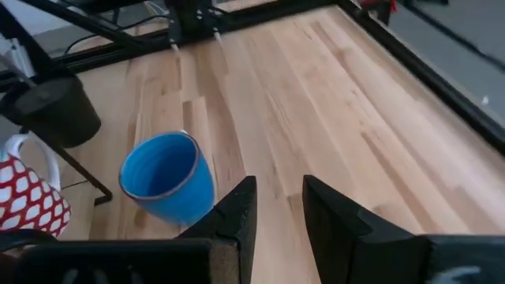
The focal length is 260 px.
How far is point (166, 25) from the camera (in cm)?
70.7
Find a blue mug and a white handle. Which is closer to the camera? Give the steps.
Blue mug: pixel (166, 177), depth ≈ 31.5 cm
White handle: pixel (14, 142), depth ≈ 26.6 cm
Comparison: 26.6 < 31.5
Closer: white handle
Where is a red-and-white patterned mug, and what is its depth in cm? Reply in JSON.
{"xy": [34, 205], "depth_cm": 26.3}
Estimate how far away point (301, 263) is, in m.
0.28
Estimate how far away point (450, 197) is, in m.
0.30
